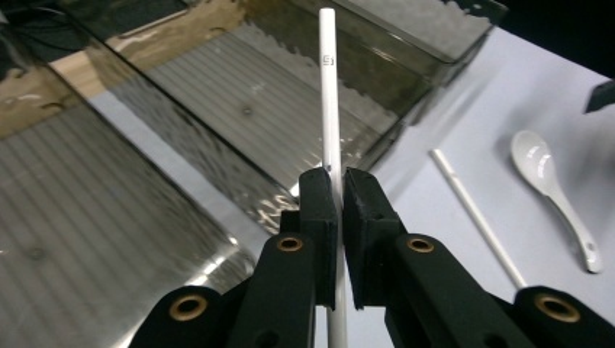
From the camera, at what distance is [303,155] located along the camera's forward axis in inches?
11.08

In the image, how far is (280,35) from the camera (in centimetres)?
33.9

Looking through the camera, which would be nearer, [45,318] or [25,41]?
[45,318]

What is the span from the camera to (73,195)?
0.232 m

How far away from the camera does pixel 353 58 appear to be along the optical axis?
28.7cm

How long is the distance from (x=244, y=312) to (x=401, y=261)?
3.4 cm

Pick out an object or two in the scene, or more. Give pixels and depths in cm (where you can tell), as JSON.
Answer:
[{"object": "smoky clear bin", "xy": [240, 102]}, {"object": "chopstick", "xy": [328, 102], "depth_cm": 12.1}]

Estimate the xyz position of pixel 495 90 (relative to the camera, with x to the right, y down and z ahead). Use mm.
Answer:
(223, -100, 372)

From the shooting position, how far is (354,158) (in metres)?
0.287

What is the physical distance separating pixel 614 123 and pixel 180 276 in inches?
19.12

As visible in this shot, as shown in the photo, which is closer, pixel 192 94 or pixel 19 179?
pixel 19 179

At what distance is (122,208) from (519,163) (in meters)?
0.346

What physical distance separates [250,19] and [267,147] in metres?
0.185

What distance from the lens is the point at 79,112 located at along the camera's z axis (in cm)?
27.3

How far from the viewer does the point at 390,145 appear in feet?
0.893

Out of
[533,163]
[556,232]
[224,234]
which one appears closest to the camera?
[224,234]

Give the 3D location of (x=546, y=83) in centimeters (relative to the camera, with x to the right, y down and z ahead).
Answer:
(30.1, -11.5, 39.4)

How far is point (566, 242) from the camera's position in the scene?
0.268 meters
